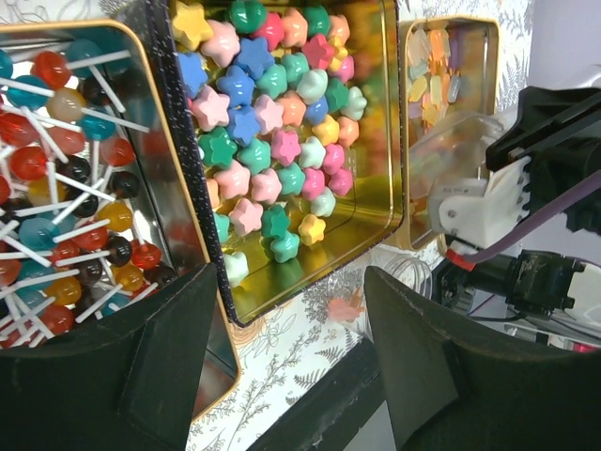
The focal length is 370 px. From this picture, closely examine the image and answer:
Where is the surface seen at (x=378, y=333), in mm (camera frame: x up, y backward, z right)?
(-35, -124, 29)

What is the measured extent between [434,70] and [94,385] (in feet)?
1.297

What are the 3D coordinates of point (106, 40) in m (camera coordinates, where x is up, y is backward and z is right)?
(0.074, -0.144, -0.074)

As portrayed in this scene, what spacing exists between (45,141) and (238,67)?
0.108 metres

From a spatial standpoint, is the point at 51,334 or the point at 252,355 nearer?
the point at 51,334

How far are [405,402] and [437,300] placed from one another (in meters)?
0.459

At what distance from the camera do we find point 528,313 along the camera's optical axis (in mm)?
493

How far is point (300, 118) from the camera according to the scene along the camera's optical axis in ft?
0.822

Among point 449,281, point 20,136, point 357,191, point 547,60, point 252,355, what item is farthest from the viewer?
point 547,60

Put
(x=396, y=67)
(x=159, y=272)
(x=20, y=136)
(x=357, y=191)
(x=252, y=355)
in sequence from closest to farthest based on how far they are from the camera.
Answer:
1. (x=20, y=136)
2. (x=159, y=272)
3. (x=396, y=67)
4. (x=252, y=355)
5. (x=357, y=191)

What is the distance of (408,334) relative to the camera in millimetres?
94

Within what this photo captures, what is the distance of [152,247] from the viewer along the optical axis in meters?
0.202

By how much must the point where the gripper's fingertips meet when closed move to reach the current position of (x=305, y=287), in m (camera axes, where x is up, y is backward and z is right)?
(-0.019, -0.082, 0.009)

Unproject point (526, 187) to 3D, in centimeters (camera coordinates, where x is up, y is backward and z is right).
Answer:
(3.1, -27.3, 17.4)

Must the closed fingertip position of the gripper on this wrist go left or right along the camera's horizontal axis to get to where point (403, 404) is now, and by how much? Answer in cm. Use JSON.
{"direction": "right", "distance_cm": 3.1}

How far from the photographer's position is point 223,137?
0.683ft

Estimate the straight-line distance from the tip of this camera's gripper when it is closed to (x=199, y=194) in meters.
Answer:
0.059

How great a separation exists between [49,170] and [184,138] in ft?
0.180

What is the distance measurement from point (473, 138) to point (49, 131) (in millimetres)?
344

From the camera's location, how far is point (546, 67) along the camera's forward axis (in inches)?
24.68

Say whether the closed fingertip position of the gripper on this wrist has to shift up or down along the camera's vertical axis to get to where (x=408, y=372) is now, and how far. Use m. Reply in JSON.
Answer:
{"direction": "down", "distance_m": 0.019}

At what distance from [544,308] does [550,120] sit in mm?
299

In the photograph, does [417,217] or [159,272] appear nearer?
[159,272]

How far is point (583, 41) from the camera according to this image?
0.584 metres

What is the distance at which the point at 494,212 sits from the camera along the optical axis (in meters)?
0.262

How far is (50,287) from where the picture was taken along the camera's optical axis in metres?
0.167

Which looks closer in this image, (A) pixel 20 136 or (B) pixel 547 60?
(A) pixel 20 136
